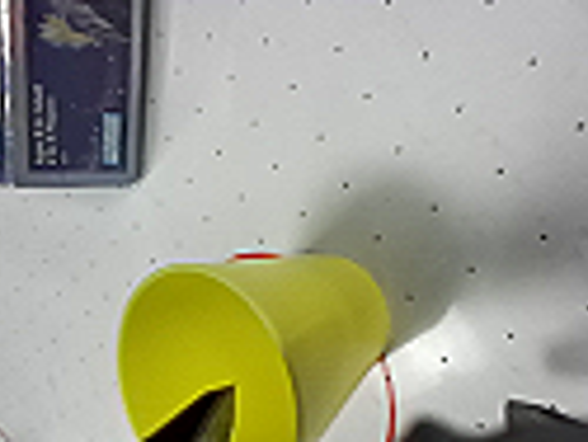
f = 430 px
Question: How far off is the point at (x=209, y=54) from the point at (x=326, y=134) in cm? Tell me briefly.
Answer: The distance separating the point at (x=326, y=134) and the point at (x=209, y=54) is roughly 8.1 centimeters.

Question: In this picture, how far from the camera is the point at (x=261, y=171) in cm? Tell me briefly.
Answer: From where the picture was taken, the point at (x=261, y=171) is about 20.0 centimeters away.

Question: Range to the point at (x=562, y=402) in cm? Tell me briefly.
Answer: In this image, the depth of the point at (x=562, y=402) is roughly 13.6 centimeters.

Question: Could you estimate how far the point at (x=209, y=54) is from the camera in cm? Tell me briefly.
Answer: Seen from the camera, the point at (x=209, y=54) lies at a depth of 21.3 centimeters.

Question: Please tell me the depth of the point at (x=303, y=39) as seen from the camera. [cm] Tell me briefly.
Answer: The camera sees the point at (x=303, y=39) at a depth of 18.2 centimeters.

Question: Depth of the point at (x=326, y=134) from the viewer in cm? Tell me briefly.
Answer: Looking through the camera, the point at (x=326, y=134) is about 17.9 centimeters away.

